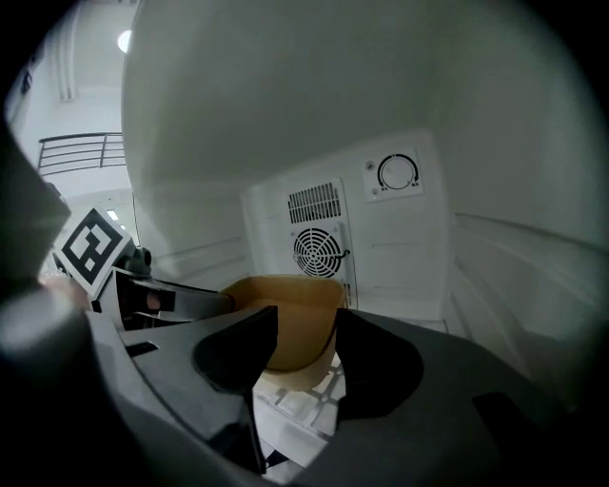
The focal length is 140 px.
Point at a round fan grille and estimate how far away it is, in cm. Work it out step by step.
Position in the image: (320, 248)
Opposite edges: (295, 241), (340, 265)
Size in pixels = √((340 - 295)² + (265 - 241)²) = 51 px
Real size ≈ 7.9 cm
Distance from the camera = focal length · real size / size in pixels = 140 · 7.9 / 51 = 21.7 cm
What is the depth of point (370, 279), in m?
0.181
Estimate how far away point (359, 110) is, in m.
0.098
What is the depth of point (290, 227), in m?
0.241
